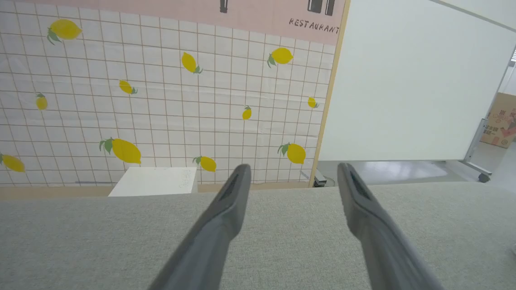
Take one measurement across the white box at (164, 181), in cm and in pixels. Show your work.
Real span ≈ 23.5 cm
Endpoints: (118, 181), (196, 181)
Apparent span = 196 − 118 = 78 px
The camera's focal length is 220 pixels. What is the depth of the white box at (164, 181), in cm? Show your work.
Distance from the camera = focal length × real span ÷ apparent span = 220 × 23.5 ÷ 78 = 66.3 cm
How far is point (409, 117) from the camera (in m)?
1.196
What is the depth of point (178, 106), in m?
0.717
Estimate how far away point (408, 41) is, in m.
1.009
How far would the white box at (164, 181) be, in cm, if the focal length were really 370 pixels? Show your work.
Distance from the camera = focal length × real span ÷ apparent span = 370 × 23.5 ÷ 78 = 111.5 cm
